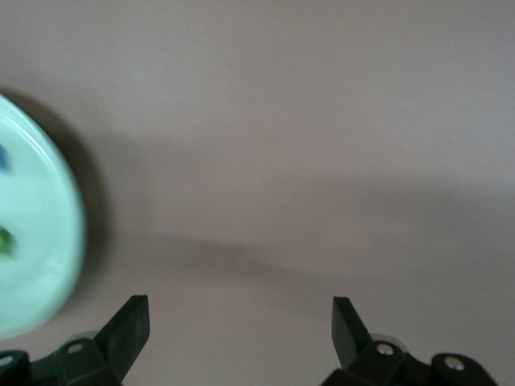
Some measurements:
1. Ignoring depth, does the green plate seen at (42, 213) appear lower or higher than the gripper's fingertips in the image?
higher
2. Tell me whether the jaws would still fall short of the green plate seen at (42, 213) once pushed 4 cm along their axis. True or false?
true
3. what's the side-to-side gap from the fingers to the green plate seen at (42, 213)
left by 6.4 in
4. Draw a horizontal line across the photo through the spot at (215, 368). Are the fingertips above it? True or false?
true
